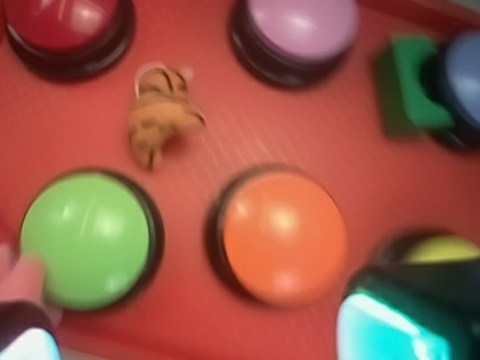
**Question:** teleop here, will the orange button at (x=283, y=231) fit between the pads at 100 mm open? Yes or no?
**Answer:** Yes

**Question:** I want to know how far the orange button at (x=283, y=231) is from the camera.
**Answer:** 215 mm

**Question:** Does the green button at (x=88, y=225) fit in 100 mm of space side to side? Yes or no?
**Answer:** Yes

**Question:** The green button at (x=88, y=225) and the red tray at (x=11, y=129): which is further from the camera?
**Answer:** The red tray

